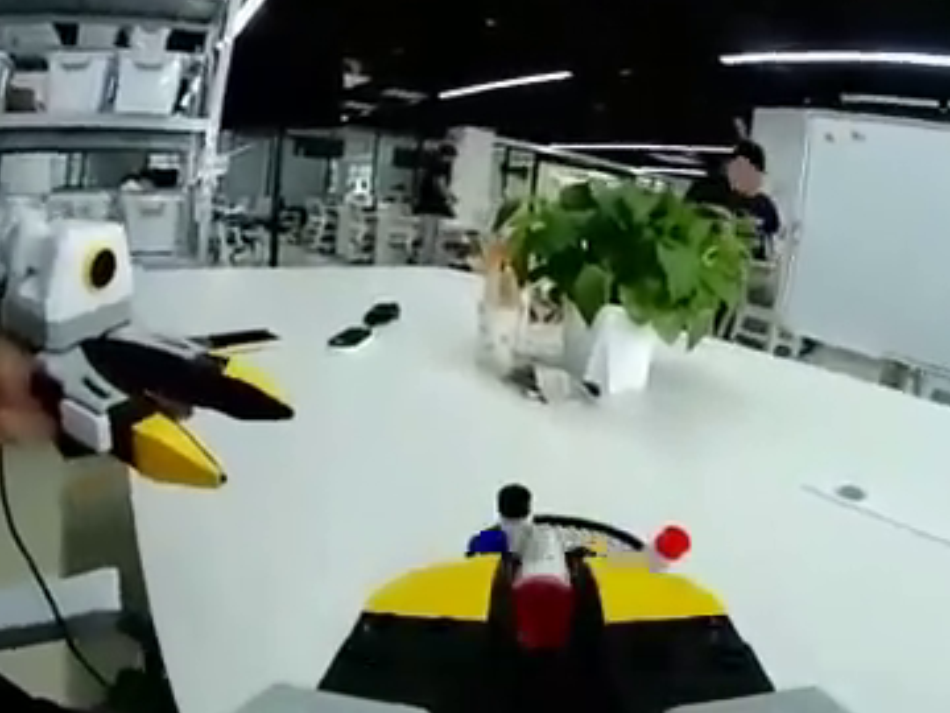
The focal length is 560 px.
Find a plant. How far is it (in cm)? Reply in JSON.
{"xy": [634, 246], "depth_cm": 70.8}
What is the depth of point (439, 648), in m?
0.077
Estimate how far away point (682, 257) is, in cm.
69.8
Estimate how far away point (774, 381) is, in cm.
96.8
